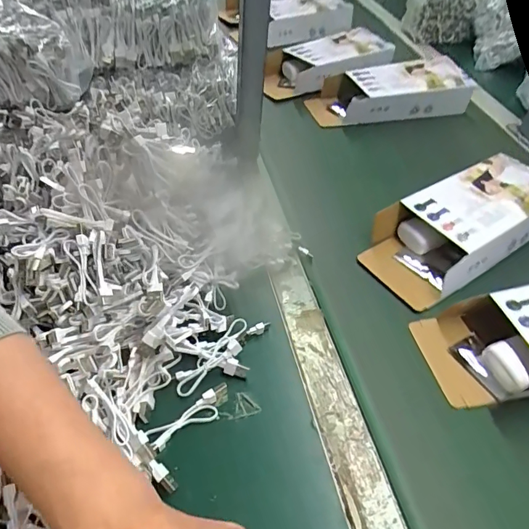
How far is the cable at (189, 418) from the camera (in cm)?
36.4
